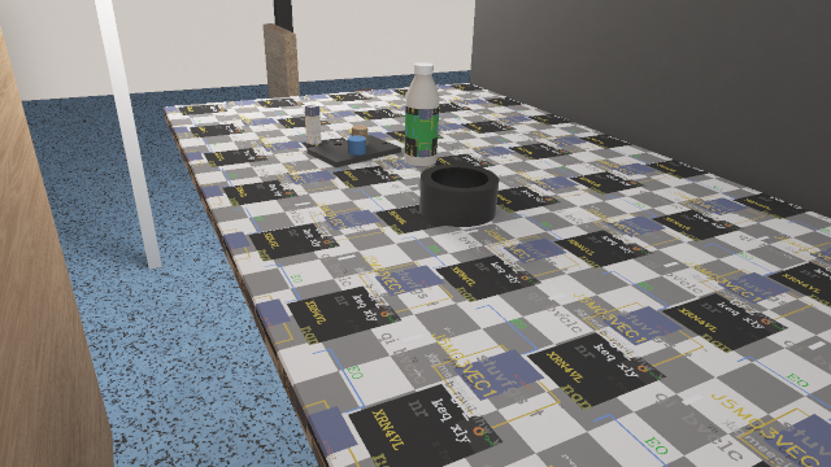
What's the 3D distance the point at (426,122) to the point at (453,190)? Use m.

about 0.224 meters

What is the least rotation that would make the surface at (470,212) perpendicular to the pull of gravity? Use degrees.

about 90 degrees

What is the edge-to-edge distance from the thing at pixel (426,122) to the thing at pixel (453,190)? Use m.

about 0.128 meters

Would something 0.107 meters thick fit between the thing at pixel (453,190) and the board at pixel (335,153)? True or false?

true

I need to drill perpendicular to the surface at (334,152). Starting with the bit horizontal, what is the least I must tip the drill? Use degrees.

about 90 degrees

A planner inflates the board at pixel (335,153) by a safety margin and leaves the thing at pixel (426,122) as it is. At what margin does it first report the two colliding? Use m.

about 0.026 meters

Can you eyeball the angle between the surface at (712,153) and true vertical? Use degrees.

about 0 degrees

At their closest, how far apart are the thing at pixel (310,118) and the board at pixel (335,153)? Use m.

about 0.031 meters

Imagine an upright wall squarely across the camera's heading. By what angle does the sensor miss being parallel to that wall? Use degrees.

about 26 degrees

